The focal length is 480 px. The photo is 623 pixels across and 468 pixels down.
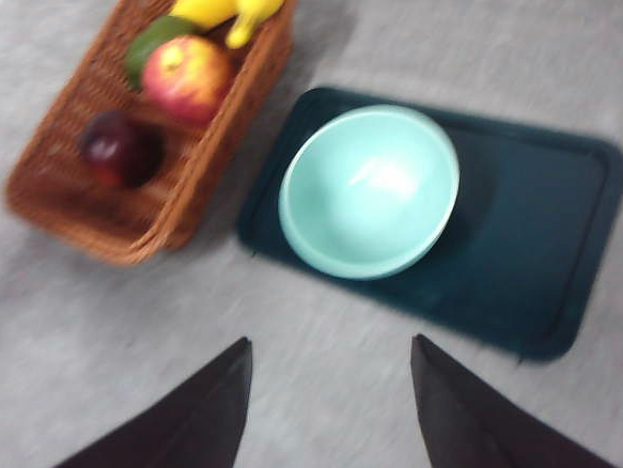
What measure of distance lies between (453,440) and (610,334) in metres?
0.258

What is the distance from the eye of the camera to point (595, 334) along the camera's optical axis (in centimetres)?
29.5

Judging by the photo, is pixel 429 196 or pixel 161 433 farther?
pixel 429 196

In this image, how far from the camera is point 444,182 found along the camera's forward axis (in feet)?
1.030

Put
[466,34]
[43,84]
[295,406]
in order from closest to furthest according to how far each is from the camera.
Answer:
[295,406] → [466,34] → [43,84]

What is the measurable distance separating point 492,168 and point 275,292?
0.190m

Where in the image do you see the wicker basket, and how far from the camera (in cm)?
(65, 206), 45.6 cm

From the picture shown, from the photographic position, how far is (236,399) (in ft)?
0.353

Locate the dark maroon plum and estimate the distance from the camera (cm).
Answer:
(121,146), 41.5 cm

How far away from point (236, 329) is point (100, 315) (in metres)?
0.133

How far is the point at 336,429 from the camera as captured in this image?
0.328 m

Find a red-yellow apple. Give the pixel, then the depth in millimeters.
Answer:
(187,77), 397 millimeters

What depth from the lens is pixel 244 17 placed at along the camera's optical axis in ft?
1.170

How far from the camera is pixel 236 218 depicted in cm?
41.9

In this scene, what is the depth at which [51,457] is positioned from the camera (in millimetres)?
392

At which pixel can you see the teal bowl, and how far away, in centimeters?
[369, 190], 37.2 centimeters

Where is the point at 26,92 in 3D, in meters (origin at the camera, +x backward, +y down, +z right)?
(-0.585, -0.167, -0.337)

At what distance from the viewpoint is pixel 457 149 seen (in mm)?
369

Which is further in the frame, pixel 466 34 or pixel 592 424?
pixel 466 34

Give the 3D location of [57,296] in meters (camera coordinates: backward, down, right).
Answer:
(-0.453, 0.057, -0.233)

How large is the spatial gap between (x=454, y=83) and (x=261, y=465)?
0.327m

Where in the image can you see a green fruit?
(155, 36)
